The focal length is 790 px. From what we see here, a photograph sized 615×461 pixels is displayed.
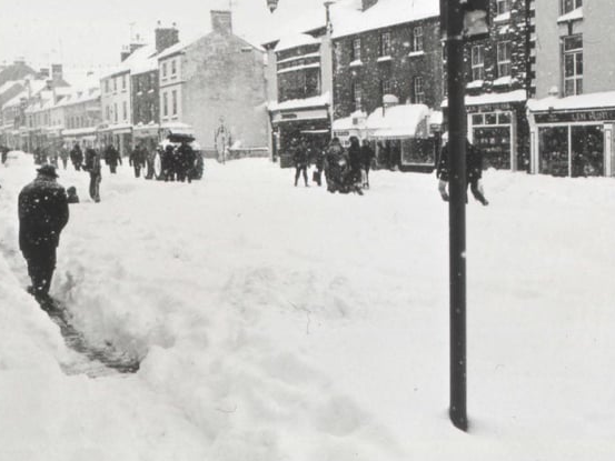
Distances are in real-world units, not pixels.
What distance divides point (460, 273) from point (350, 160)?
17017 mm

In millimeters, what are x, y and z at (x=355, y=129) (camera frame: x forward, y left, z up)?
(39741, -2410, 5093)

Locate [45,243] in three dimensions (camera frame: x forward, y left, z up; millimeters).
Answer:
(9657, 3166, -161)

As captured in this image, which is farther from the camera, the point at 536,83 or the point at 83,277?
the point at 536,83

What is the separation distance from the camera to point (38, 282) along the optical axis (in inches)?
384

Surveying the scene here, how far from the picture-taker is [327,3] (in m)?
44.1

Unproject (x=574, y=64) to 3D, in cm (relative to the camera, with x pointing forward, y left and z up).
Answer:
(2929, -998, 620)

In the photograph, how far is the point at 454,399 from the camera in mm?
4479

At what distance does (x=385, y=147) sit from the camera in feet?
126

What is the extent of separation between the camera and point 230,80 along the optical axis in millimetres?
57441

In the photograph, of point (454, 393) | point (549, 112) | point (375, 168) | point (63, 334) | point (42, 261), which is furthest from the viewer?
point (375, 168)

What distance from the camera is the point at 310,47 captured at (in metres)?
45.4

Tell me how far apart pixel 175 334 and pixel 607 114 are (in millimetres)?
23817

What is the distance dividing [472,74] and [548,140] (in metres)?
5.50

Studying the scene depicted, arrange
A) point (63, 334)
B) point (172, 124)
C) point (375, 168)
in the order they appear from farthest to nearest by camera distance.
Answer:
point (172, 124) > point (375, 168) > point (63, 334)

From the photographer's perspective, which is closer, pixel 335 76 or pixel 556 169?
pixel 556 169

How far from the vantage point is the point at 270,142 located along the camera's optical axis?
169 feet

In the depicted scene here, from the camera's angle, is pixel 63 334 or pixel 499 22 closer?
pixel 63 334

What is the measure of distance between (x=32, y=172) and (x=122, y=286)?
97.2 feet

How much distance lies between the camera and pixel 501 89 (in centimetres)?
3237

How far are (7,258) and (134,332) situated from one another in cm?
612

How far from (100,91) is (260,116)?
81.5ft

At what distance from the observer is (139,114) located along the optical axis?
6553 cm
